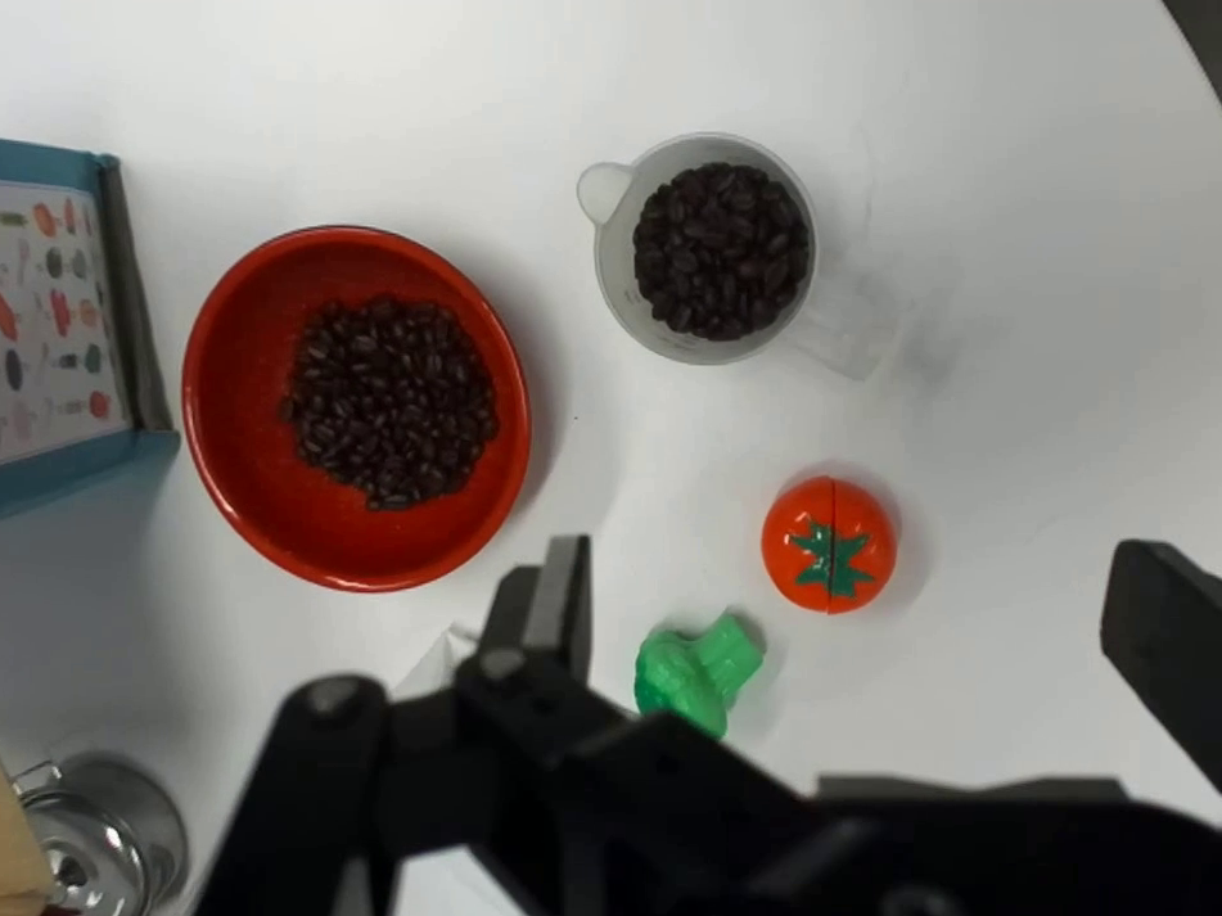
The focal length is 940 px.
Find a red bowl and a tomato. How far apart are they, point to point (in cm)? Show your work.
Red bowl: pixel (360, 409), depth ≈ 46.1 cm
Tomato: pixel (802, 565), depth ≈ 40.3 cm
Offset across the image ≈ 22.0 cm
Depth offset = 46.1 - 40.3 = 5.8 cm
Total distance = sqrt(offset across the image^2 + depth offset^2) = sqrt(22.0^2 + 5.8^2) = 22.8 cm
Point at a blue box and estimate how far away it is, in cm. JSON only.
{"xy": [10, 320], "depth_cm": 39.2}
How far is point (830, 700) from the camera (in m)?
0.465
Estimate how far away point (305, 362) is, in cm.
45.9
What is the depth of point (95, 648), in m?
0.532
